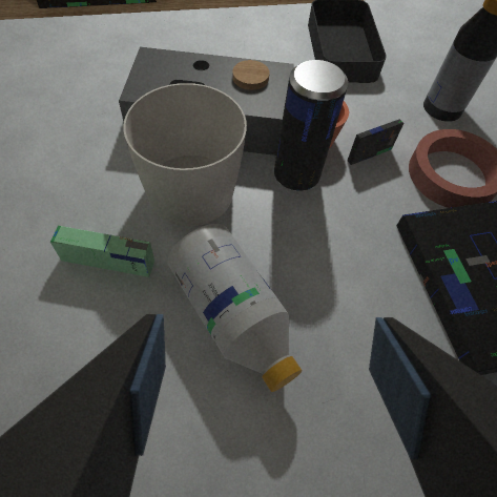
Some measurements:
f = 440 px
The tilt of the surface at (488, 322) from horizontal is 0 deg.
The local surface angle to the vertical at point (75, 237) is 90 deg.
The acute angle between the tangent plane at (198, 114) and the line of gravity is 5 deg.
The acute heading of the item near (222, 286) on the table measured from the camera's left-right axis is 58 deg.
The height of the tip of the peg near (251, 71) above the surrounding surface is 0.008 m.
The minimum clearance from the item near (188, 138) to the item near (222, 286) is 0.034 m.
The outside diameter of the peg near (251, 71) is 0.042 m.
